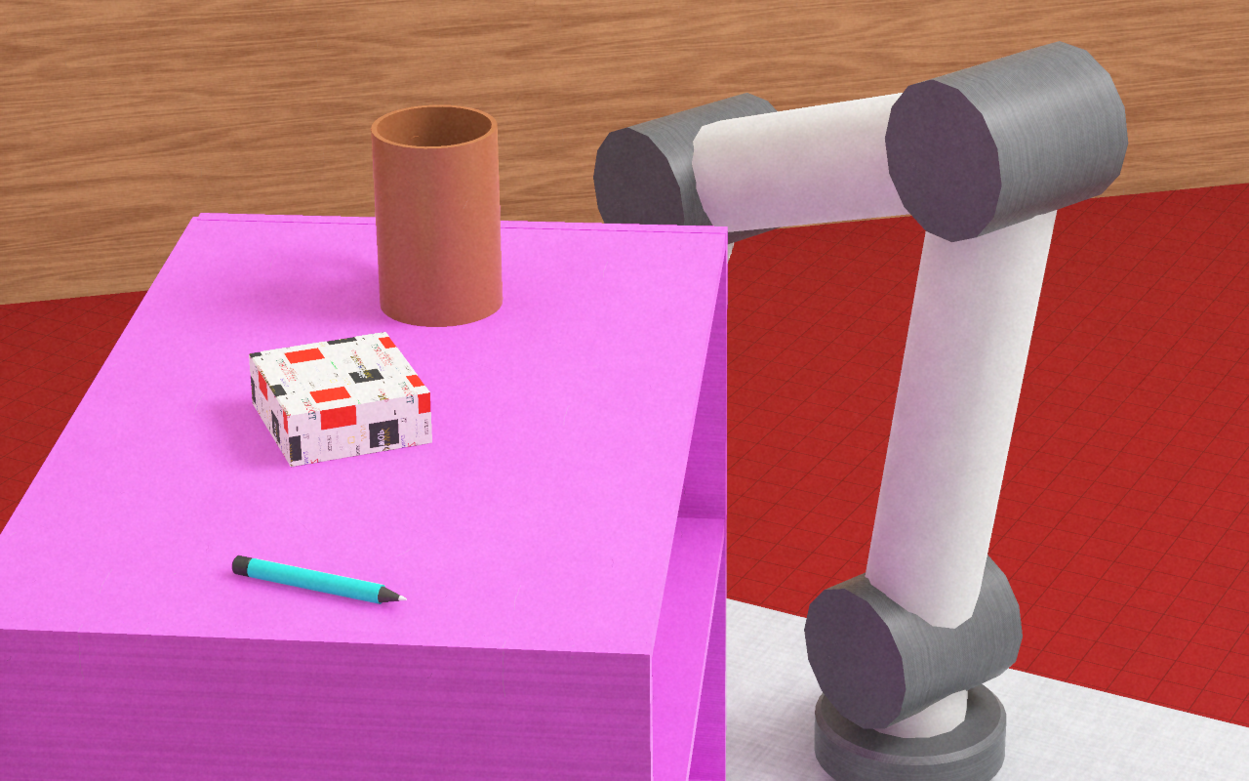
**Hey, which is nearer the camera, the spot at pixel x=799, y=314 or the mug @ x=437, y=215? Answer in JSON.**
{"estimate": "mug @ x=437, y=215"}

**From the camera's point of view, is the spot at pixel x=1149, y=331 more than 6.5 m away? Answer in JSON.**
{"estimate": false}

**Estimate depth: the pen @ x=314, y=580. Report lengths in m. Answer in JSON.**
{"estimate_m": 1.40}

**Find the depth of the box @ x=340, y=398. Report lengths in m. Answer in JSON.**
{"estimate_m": 1.52}

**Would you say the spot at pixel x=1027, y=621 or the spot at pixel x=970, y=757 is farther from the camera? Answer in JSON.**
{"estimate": "spot at pixel x=1027, y=621"}

